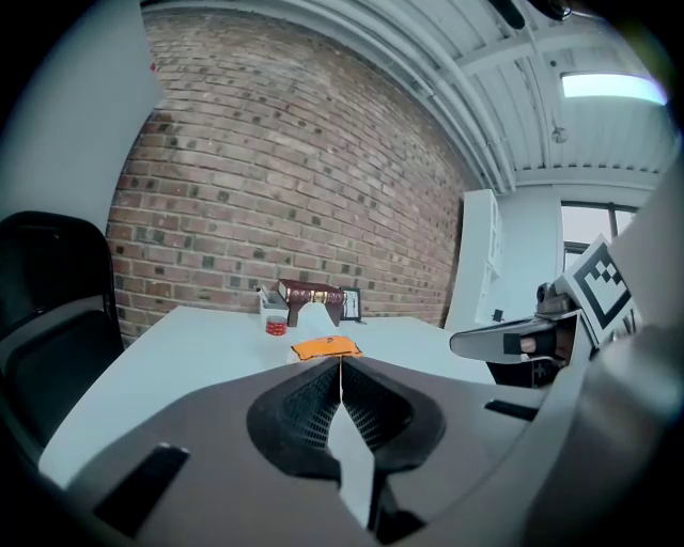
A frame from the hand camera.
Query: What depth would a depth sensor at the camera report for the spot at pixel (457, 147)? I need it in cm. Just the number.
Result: 128.2
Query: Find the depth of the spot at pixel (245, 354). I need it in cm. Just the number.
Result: 32.1
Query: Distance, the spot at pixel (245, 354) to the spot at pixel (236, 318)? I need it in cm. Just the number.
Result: 21.2
